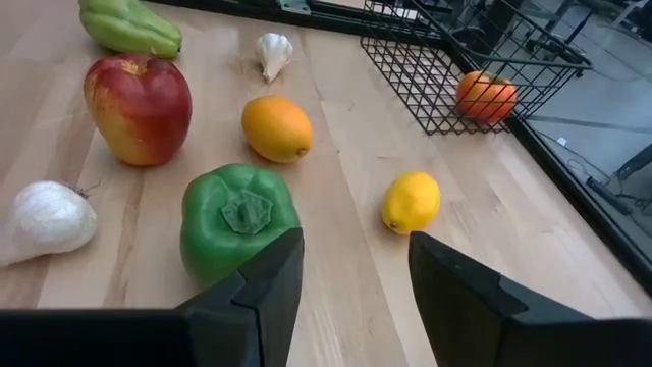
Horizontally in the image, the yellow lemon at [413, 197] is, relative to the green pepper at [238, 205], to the right.
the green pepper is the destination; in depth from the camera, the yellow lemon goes closer
